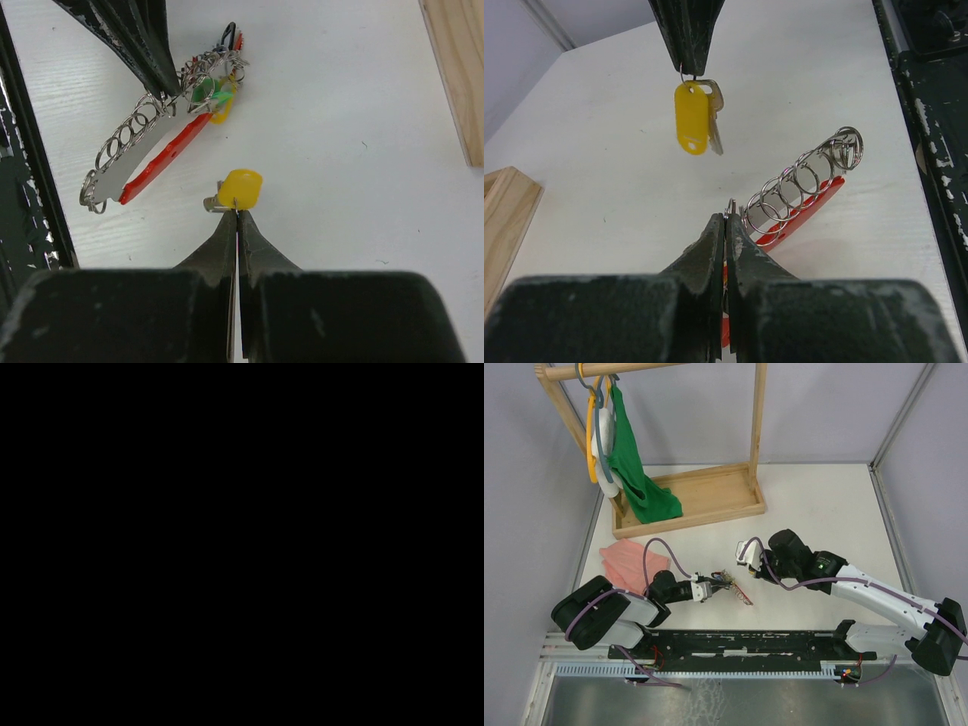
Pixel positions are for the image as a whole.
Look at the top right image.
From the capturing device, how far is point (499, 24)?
2.156 ft

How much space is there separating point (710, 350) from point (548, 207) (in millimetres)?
387

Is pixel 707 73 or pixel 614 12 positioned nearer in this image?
pixel 707 73

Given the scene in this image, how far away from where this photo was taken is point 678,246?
10.68 inches

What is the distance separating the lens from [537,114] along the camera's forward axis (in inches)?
22.66

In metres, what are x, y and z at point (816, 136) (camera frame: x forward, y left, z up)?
(0.290, -0.088, 0.044)

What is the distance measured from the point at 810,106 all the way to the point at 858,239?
6.30 inches

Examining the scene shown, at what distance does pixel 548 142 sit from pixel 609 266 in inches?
12.22

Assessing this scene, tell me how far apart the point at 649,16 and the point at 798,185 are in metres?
0.73

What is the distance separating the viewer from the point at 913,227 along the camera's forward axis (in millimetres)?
207

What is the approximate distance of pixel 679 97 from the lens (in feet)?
0.54

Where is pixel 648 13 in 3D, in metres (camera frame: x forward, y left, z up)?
(0.711, 0.187, 0.403)

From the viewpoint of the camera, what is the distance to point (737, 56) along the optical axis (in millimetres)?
436

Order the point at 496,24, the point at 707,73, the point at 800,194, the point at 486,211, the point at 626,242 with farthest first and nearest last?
the point at 496,24 → the point at 707,73 → the point at 486,211 → the point at 626,242 → the point at 800,194

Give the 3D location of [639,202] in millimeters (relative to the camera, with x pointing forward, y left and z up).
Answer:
(324, 93, -22)

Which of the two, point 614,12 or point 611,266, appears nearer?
point 611,266

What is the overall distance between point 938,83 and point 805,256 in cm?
20.7

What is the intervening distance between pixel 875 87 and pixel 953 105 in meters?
0.07

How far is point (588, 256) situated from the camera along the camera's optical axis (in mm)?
305

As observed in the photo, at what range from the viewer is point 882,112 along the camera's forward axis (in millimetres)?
278

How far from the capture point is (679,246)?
271 millimetres

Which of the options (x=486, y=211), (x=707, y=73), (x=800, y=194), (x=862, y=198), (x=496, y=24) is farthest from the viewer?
(x=496, y=24)
